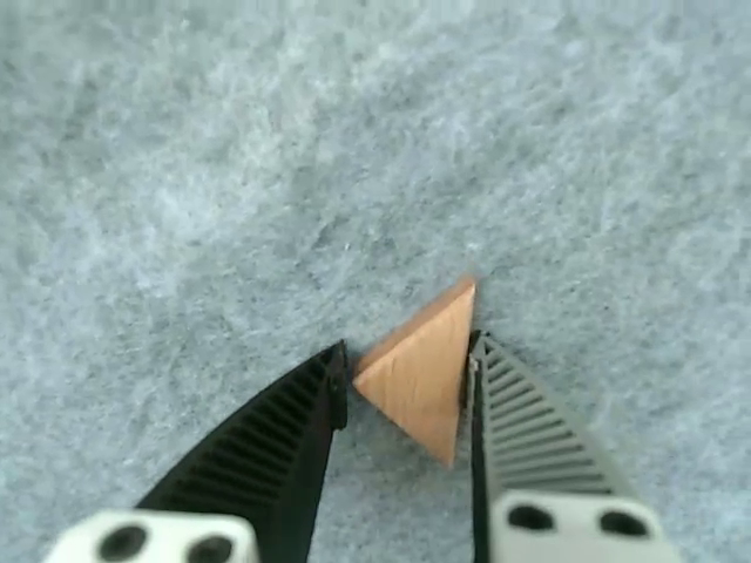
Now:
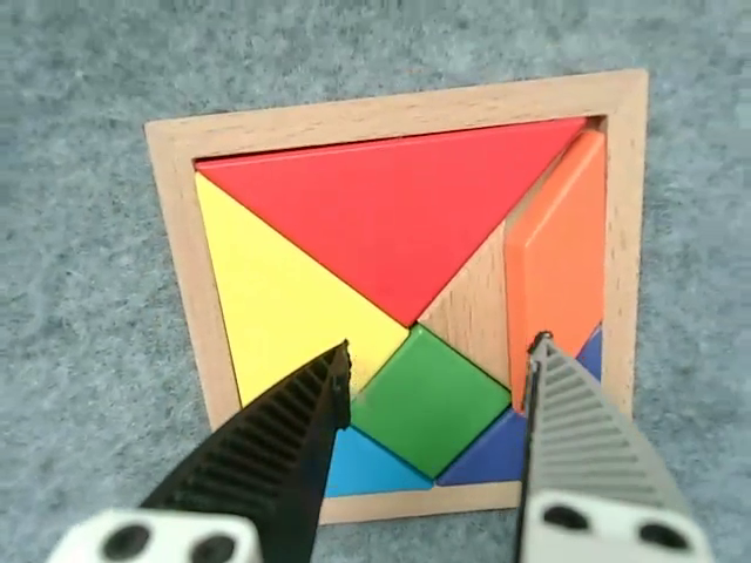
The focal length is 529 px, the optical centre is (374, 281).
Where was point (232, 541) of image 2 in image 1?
on the gripper
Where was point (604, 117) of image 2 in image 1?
out of view
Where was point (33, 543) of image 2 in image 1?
[617, 459]
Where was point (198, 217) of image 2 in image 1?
out of view
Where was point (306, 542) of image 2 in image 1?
on the gripper
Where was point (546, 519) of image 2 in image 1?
on the gripper
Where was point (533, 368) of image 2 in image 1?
on the gripper
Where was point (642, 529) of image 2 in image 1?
on the gripper
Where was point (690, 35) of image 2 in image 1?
out of view
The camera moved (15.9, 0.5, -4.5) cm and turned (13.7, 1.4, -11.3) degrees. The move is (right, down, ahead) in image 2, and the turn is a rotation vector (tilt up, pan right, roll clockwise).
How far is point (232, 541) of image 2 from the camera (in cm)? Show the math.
Match in image 1: it moves with the camera, so can't triangulate
Depth by eye ≈ 7.1 cm
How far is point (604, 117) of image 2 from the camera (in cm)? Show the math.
Match in image 1: out of view, so can't triangulate
Depth by eye ≈ 12.8 cm
